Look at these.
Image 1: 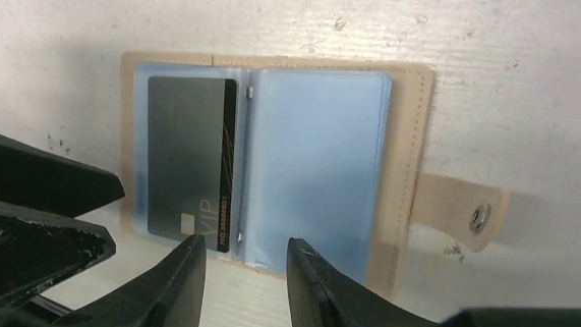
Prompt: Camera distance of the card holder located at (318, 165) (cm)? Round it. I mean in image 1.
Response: 17cm

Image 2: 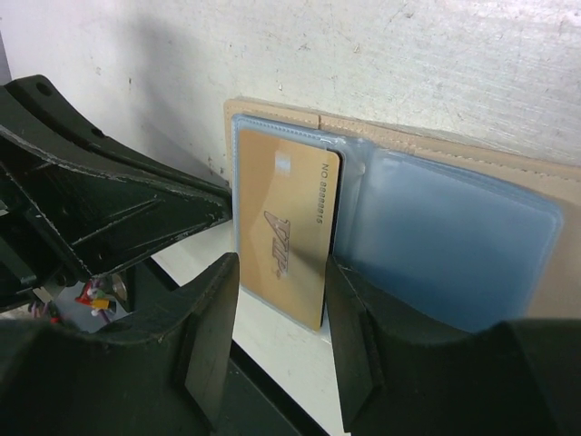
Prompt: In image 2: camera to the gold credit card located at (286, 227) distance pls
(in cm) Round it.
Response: 16cm

